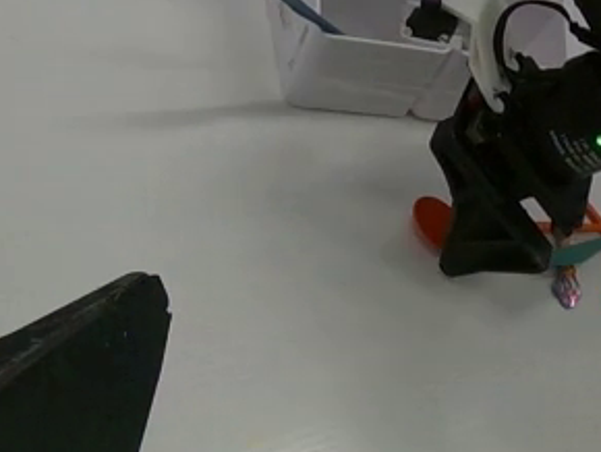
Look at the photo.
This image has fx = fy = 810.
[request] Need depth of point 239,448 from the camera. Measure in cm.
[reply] 41 cm
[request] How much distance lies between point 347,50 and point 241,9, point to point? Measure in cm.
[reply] 12 cm
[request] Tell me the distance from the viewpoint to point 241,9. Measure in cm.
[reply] 57 cm
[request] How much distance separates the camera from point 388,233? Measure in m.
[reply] 0.51 m
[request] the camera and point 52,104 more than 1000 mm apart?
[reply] no
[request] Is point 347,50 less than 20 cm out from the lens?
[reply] no
